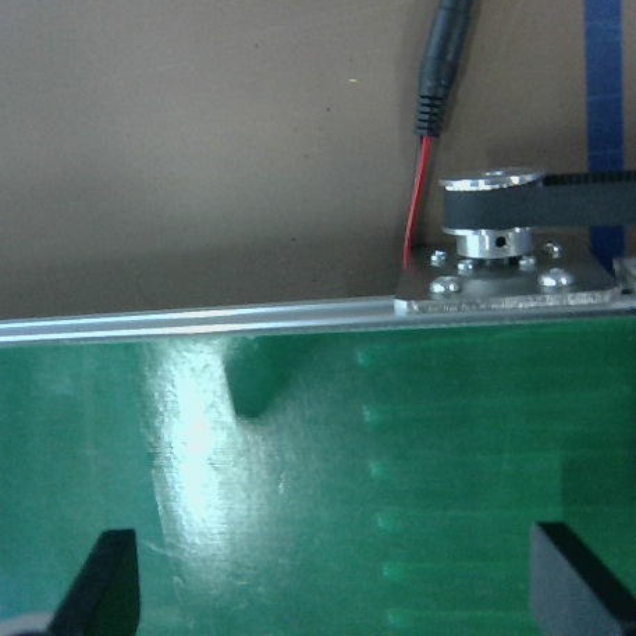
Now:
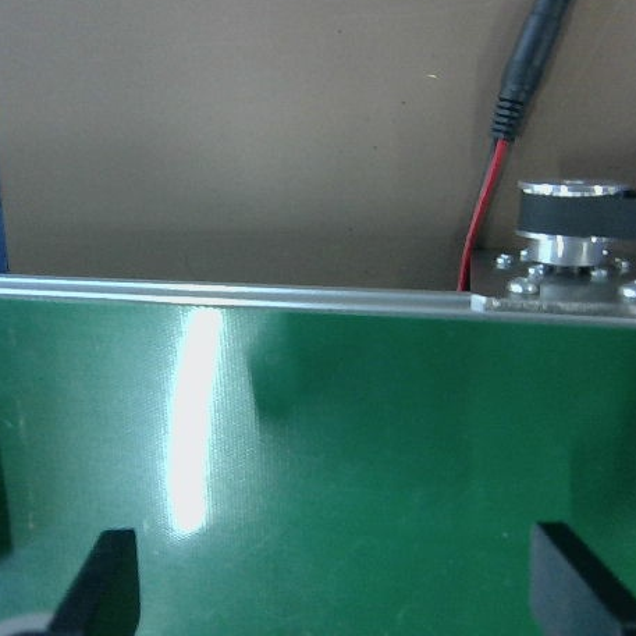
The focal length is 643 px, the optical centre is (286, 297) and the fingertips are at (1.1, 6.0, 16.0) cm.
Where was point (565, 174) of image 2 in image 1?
[493, 164]
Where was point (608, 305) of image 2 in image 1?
[526, 297]
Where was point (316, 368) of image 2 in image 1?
[271, 382]
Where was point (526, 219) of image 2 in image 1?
[450, 216]
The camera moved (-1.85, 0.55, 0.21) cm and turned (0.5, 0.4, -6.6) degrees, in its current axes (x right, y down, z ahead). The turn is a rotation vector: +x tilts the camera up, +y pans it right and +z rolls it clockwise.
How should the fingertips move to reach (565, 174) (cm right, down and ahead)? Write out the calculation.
Same point in image 1: (493, 164)
Lens distortion: small
Without the rotation = (493, 164) rotated by (-0.5, -0.4, 6.6) degrees = (501, 194)
Shift in x = 501 - 565 = -64 px
Pixels from centre = 501 - 286 = 215 px
Depth = (focal length * move right - pixels from centre * move ahead) / shift = (643 * (-1.85) - 215 * 0.21) / (-64) = (-1189.55 - 45.15) / (-64) = -1234.7 / (-64) = 19.3 cm
Right of the camera = (x - centre x) * depth / focal length = (565 - 286) * 19.3 / 643 = 8.4 cm
Down from the camera = (y - centre y) * depth / focal length = (174 - 297) * 19.3 / 643 = -3.7 cm
Offset = (right, down, depth) - fingertips = (8.4, -3.7, 19.3) - (1.1, 6.0, 16.0) = (7.3, -9.7, 3.3) cm
Between the fingers? no
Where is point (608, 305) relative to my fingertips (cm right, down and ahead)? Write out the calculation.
Same point in image 1: (526, 297)
Lens distortion: small
Without the rotation = (526, 297) rotated by (-0.5, -0.4, 6.6) degrees = (519, 330)
Shift in x = 519 - 608 = -89 px
Pixels from centre = 519 - 286 = 233 px
Depth = (focal length * move right - pixels from centre * move ahead) / shift = (643 * (-1.85) - 233 * 0.21) / (-89) = (-1189.55 - 48.93) / (-89) = -1238.48 / (-89) = 13.9 cm
Right of the camera = (x - centre x) * depth / focal length = (608 - 286) * 13.9 / 643 = 7.0 cm
Down from the camera = (y - centre y) * depth / focal length = (305 - 297) * 13.9 / 643 = 0.2 cm
Offset = (right, down, depth) - fingertips = (7.0, 0.2, 13.9) - (1.1, 6.0, 16.0) = (5.9, -5.8, -2.1) cm
Between the fingers? no
